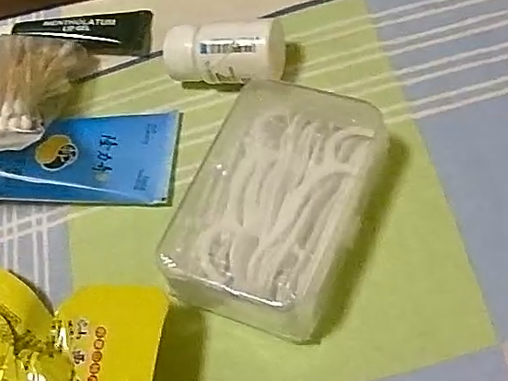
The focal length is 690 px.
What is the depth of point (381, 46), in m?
0.28
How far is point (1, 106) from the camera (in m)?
0.26
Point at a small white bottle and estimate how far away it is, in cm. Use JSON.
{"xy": [238, 51], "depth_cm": 26.9}
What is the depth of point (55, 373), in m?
0.23
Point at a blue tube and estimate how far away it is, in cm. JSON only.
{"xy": [89, 159], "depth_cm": 27.9}
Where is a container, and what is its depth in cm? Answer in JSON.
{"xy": [263, 229], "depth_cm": 23.1}
